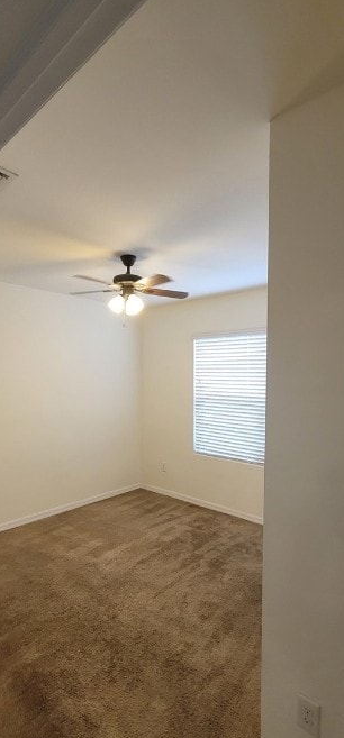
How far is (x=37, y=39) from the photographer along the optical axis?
68 centimetres

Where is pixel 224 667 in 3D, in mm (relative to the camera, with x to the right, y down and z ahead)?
(283, 1624, 1841)

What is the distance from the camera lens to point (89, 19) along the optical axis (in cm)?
59

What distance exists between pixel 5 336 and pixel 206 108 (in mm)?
2970

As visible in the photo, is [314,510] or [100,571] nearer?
[314,510]

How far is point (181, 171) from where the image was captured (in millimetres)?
1702

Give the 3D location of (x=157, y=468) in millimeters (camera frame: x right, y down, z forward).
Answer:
(-196, 1389, 4823)

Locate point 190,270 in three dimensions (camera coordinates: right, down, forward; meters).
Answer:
(0.16, -0.85, 3.18)

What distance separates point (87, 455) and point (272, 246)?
11.9 feet

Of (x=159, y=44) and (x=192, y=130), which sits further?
(x=192, y=130)

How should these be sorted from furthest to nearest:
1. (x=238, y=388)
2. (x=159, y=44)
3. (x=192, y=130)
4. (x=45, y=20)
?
(x=238, y=388)
(x=192, y=130)
(x=159, y=44)
(x=45, y=20)

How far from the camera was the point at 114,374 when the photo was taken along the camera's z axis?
4.68 metres

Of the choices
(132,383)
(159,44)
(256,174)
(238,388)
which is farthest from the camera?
(132,383)

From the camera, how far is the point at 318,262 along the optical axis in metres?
1.21

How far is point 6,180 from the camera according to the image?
1.73 metres

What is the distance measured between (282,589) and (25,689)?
1.46 m

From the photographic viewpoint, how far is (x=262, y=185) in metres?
1.84

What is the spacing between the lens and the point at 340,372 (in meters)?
1.15

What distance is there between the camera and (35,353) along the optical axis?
12.6ft

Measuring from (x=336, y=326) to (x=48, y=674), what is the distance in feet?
7.17

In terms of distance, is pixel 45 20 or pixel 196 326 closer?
pixel 45 20

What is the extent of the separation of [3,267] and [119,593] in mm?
2800

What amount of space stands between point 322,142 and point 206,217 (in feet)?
3.26
